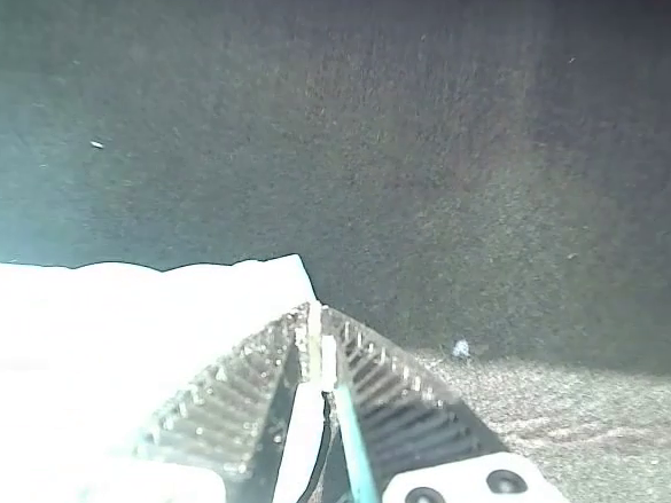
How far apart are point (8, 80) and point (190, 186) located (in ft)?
0.304

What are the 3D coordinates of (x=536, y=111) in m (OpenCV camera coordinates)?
(0.092, -0.064, 0.238)

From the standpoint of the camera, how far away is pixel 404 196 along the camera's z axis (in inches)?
9.39

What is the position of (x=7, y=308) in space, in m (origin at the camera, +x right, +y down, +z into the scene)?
(-0.143, 0.025, 0.230)

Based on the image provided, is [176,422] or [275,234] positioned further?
[275,234]

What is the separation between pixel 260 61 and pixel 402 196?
0.290 ft

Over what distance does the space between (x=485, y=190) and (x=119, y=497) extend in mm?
203

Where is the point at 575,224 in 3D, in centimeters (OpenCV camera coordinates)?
(11.1, -1.3, 24.2)

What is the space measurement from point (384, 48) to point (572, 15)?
0.088 metres

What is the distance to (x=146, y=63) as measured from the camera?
23.2 cm

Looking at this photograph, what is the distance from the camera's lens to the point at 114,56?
9.10 inches

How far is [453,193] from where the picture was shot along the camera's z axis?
0.239m

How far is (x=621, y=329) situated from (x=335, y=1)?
0.200m

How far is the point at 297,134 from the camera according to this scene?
0.773 feet

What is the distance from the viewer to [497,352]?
0.803 ft

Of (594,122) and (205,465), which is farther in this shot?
(594,122)

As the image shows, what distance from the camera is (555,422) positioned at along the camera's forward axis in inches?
9.77

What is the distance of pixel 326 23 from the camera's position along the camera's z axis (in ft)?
0.764

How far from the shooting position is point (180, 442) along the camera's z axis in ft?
0.282

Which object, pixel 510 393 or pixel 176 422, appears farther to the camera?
pixel 510 393

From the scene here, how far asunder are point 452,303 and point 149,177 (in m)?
0.150
